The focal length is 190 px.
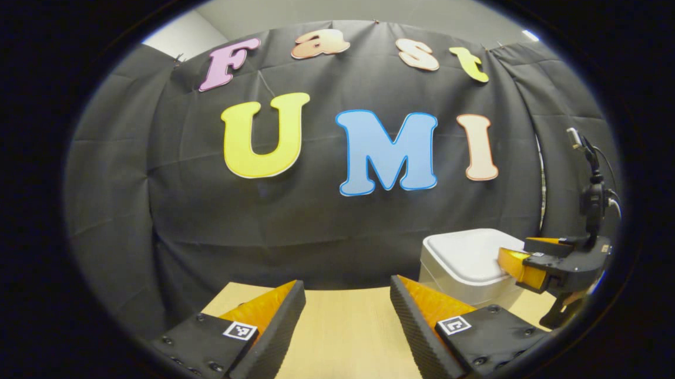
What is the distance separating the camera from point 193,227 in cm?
62.0

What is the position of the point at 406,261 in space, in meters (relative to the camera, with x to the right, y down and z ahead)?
(0.277, 0.326, 0.660)

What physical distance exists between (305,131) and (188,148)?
1.736ft

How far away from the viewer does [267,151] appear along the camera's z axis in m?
0.63

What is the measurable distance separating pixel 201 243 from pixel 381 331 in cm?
78.4

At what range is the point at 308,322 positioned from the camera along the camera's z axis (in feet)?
1.36

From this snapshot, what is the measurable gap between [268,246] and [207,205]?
0.32 meters

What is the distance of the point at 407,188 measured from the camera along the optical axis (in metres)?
0.64

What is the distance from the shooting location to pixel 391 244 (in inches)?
25.79

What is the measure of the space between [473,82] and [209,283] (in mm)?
1735

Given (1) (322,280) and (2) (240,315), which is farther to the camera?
(1) (322,280)

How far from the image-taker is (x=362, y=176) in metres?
0.63

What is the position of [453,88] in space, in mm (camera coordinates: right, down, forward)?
(520, -533, 613)

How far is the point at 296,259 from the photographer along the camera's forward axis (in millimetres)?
654

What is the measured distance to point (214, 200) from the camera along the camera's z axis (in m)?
0.62

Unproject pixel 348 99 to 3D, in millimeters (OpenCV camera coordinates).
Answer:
(38, -383, 627)

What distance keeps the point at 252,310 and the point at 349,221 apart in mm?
575

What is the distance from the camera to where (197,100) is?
58.9cm

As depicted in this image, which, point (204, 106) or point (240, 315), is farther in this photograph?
point (204, 106)

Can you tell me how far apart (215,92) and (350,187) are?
76.6 centimetres

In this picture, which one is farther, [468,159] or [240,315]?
[468,159]
